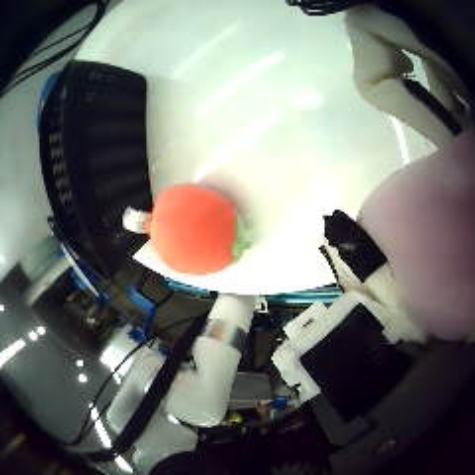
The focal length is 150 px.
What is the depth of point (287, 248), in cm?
21.5
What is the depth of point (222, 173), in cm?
18.9
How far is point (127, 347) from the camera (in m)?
3.861
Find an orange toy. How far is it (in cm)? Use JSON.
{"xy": [194, 220], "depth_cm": 14.0}
